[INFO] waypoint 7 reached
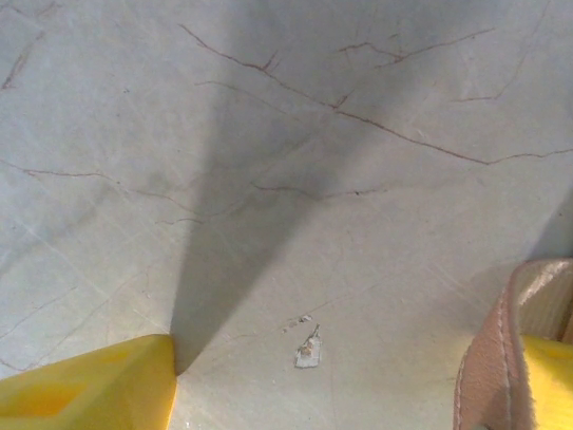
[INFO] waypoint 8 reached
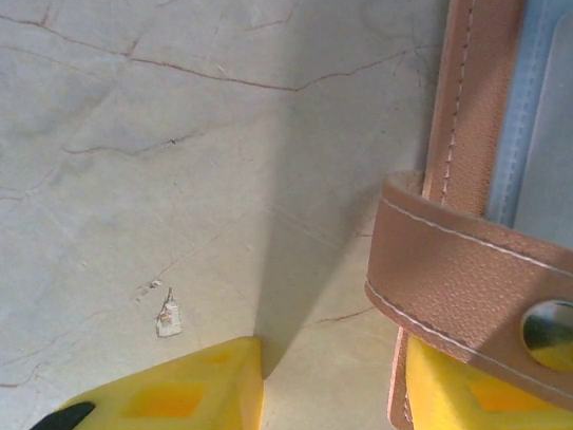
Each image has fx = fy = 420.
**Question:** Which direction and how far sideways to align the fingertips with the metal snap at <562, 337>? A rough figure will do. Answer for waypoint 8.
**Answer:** Right: 0.03 m

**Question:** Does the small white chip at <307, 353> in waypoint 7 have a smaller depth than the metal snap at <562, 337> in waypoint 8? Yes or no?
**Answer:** No

